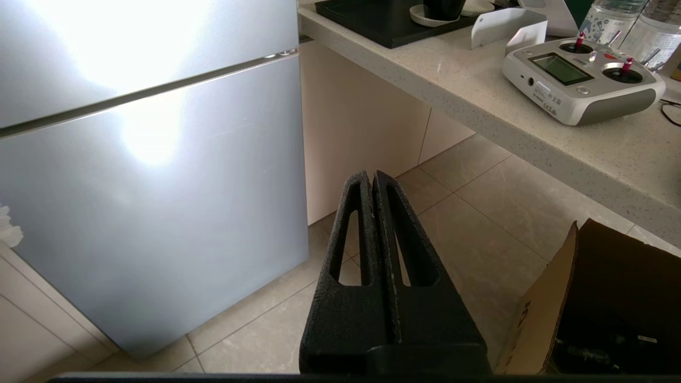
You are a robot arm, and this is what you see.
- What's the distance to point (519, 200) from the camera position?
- Point (519, 200) is at a depth of 59.6 in.
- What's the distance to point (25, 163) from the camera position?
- Point (25, 163) is at a depth of 21.2 in.
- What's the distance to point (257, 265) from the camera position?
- Point (257, 265) is at a depth of 42.5 in.
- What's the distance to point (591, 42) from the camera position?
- Point (591, 42) is at a depth of 20.8 in.
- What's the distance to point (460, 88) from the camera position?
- Point (460, 88) is at a depth of 21.1 in.
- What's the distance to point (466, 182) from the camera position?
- Point (466, 182) is at a depth of 62.4 in.
